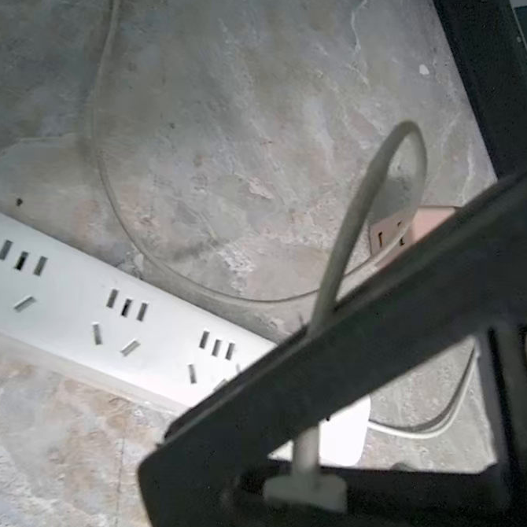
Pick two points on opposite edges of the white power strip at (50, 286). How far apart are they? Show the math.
Actual size ≈ 4.2 cm
Edge pixels: (18, 353), (69, 247)
Size in pixels = √((69 − 18)² + (353 − 247)²) = 118 px
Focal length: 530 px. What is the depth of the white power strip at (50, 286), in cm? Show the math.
Depth = focal length × actual size ÷ size in pixels = 530 × 4.2 ÷ 118 = 18.9 cm
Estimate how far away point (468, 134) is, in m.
0.365
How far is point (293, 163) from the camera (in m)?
0.291
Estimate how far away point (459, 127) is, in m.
0.361
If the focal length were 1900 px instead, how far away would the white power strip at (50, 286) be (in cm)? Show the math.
Depth = focal length × actual size ÷ size in pixels = 1900 × 4.2 ÷ 118 = 67.6 cm
